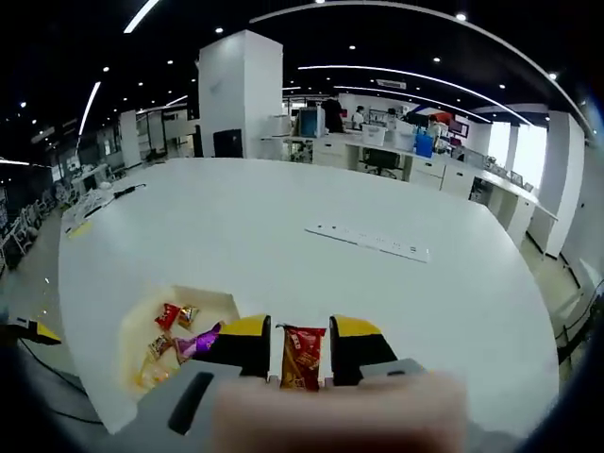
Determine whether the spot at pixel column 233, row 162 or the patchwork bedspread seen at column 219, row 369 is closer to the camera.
not in frame
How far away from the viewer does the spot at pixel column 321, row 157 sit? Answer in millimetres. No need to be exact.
2290
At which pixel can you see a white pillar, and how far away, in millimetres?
column 241, row 104, 2343 mm
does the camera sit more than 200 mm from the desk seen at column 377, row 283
yes
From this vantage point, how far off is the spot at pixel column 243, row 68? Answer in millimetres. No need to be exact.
2029
